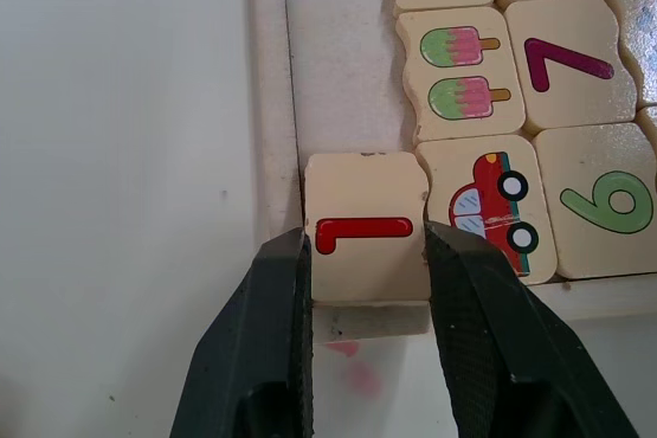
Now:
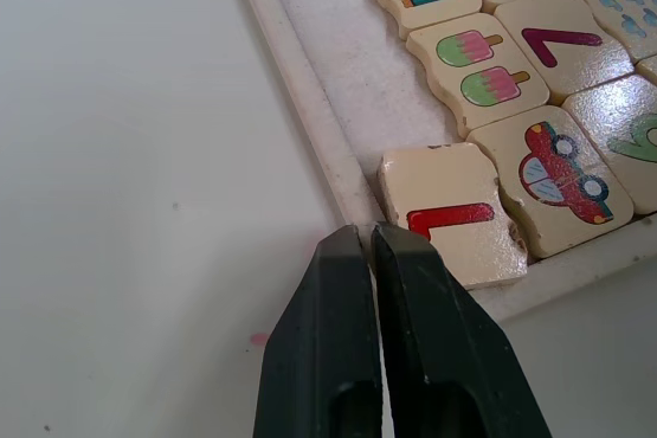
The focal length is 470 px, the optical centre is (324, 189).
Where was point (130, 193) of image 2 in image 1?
[193, 192]
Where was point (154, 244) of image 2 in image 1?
[220, 247]
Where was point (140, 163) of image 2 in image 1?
[200, 160]
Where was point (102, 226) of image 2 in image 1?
[167, 227]
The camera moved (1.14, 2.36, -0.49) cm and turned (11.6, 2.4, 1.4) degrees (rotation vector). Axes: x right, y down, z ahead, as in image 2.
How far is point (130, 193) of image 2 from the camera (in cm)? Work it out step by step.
In image 1: (193, 192)
Lens distortion: small
Without the rotation = (193, 192) rotated by (-11.6, -2.4, -1.4) degrees = (169, 293)
Disparity in y = 293 − 193 = 100 px
Pixels from centre = 293 − 189 = 104 px
Depth = (focal length × move down − pixels from centre × move ahead) ÷ disparity = (470 × 2.36 − 104 × (-0.49)) ÷ 100 = (1109.2 − (-50.96)) ÷ 100 = 1160.16 ÷ 100 = 11.6 cm
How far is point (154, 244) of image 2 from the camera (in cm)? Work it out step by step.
In image 1: (220, 247)
Lens distortion: small
Without the rotation = (220, 247) rotated by (-11.6, -2.4, -1.4) degrees = (196, 352)
Disparity in y = 352 − 244 = 108 px
Pixels from centre = 352 − 189 = 163 px
Depth = (focal length × move down − pixels from centre × move ahead) ÷ disparity = (470 × 2.36 − 163 × (-0.49)) ÷ 108 = (1109.2 − (-79.87)) ÷ 108 = 1189.07 ÷ 108 = 11.0 cm
